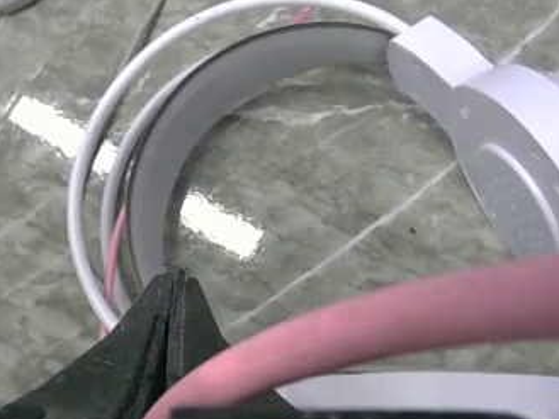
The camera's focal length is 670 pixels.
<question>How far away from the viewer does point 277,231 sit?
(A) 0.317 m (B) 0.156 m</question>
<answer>A</answer>
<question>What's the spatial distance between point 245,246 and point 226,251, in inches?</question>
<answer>0.4 in</answer>
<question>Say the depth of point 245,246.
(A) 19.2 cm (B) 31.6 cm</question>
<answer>B</answer>
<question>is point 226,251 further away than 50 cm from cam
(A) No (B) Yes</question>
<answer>A</answer>
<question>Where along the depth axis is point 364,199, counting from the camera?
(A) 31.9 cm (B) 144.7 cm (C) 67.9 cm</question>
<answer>A</answer>
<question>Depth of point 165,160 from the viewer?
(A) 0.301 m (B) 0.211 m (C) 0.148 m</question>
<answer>A</answer>
